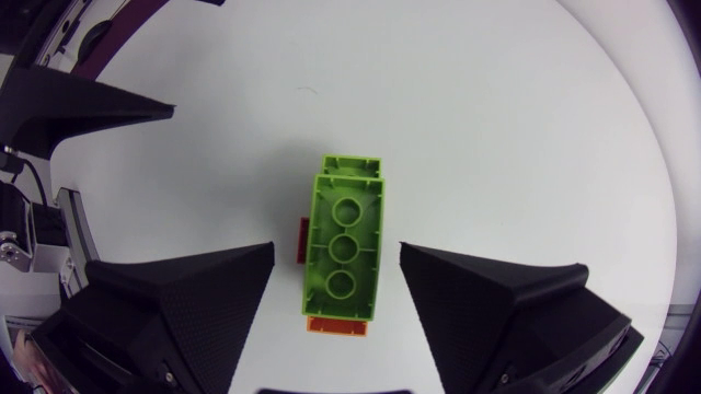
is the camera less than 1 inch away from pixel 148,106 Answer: No
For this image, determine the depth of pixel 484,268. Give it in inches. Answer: It's roughly 2.4 inches from the lens.
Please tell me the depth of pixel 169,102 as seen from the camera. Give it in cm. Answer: It's about 21.8 centimetres away.
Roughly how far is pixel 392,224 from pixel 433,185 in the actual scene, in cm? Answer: I'd say 4.5 centimetres.
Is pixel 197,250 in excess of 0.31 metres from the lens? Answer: No
